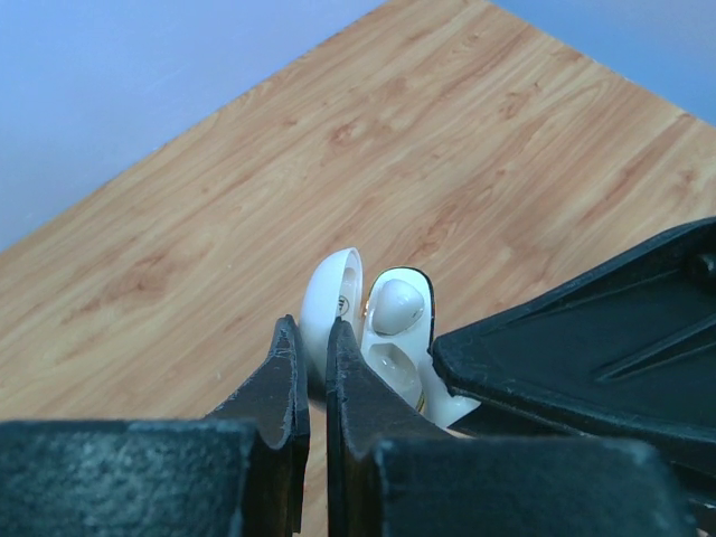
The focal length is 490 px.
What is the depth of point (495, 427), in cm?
12.4
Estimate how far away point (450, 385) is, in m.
0.12
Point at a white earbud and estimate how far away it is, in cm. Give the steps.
Pixel: (399, 307)
Edge pixels: (391, 334), (406, 282)
Size in pixels = sqrt((406 - 391)^2 + (334 - 282)^2) = 54 px
Physical size: about 1.8 cm
Depth = focal length * physical size / size in pixels = 490 * 1.8 / 54 = 16.3 cm
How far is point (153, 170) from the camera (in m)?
0.61
